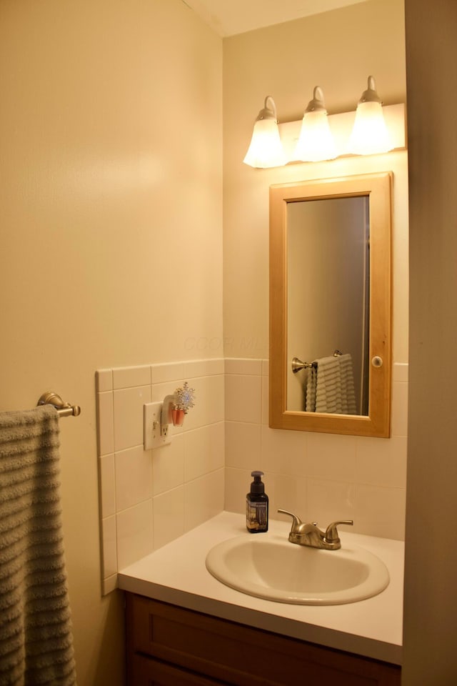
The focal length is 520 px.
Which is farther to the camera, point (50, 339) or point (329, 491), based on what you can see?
point (329, 491)

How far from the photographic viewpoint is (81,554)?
1236 mm

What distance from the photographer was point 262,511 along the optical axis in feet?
5.42

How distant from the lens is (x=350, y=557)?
146cm

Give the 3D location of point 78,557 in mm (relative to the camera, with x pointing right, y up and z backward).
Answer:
(-353, -505, -1230)

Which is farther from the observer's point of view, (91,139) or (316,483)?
(316,483)

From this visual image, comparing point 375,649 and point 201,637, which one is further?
point 201,637

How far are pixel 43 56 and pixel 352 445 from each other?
1.33 meters

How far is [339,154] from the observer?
1.64 meters

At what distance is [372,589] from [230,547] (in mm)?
423

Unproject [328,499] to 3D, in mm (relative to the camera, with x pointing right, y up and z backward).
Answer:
(324, -505, -1685)

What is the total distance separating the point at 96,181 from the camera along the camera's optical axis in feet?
4.17

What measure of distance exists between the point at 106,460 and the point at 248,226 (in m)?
0.95

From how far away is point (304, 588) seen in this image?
1489mm

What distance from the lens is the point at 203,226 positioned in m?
1.75

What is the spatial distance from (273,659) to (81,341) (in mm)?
863

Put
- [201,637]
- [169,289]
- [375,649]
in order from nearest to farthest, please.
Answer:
[375,649] < [201,637] < [169,289]

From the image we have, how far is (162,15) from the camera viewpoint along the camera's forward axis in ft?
4.98

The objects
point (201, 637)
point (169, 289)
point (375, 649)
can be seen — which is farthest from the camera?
point (169, 289)

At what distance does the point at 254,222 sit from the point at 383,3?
754 mm

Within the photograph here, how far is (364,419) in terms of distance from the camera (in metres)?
1.61

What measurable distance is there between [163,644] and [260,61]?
5.94ft

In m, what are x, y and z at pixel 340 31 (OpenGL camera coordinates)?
(0.35, 0.98, -1.65)
